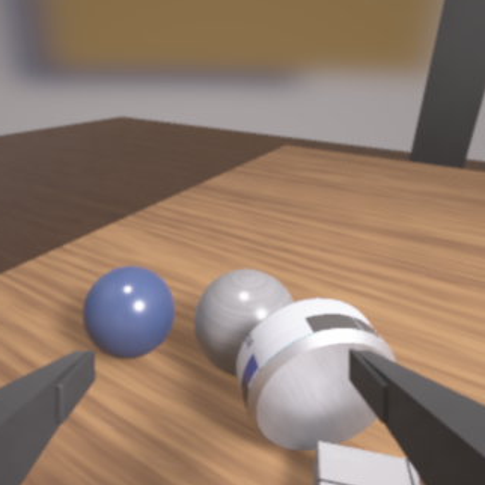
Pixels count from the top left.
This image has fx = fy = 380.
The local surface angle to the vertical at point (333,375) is 0 deg.
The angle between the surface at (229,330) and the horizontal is 64 deg.
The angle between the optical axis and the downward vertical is 64 deg.
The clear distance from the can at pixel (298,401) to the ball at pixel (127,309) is 65 mm.
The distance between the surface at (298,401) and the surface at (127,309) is 120 mm.
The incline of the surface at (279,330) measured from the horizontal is 34 deg.
